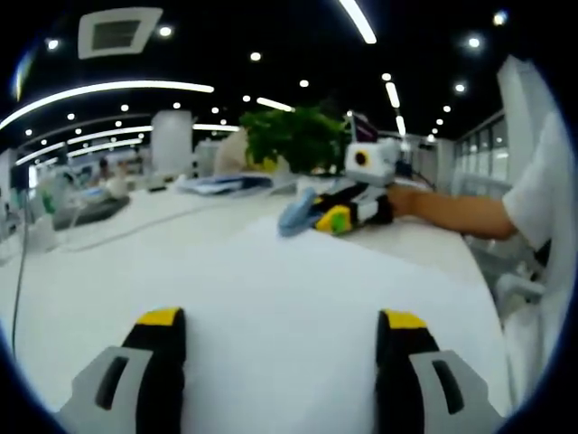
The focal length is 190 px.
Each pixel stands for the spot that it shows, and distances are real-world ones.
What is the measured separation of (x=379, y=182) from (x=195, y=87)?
4.548 meters

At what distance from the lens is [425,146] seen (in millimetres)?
4381

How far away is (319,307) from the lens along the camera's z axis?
0.423ft

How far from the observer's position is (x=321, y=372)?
7.8 cm

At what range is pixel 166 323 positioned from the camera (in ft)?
0.255

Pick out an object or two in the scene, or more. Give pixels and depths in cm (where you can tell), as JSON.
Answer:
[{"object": "white table", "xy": [99, 249]}, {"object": "cable", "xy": [19, 280]}, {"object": "green plant", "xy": [302, 136], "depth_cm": 46.0}, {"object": "blue-grey hole punch", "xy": [295, 215], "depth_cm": 22.7}]

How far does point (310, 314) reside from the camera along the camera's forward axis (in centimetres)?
12.3

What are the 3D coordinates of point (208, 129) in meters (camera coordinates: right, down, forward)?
(-2.286, -2.776, 4.872)

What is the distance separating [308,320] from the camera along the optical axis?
11.7 cm

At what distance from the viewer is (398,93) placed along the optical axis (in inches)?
122.91

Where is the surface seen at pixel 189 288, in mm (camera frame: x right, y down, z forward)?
(-82, 54, 142)

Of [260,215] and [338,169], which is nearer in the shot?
[260,215]

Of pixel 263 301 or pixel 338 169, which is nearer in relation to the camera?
pixel 263 301

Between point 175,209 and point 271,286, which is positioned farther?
point 175,209

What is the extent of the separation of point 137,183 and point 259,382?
3039 mm

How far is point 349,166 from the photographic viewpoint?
302 millimetres

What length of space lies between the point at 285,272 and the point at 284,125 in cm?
41.9

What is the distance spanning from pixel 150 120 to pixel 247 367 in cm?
615.0
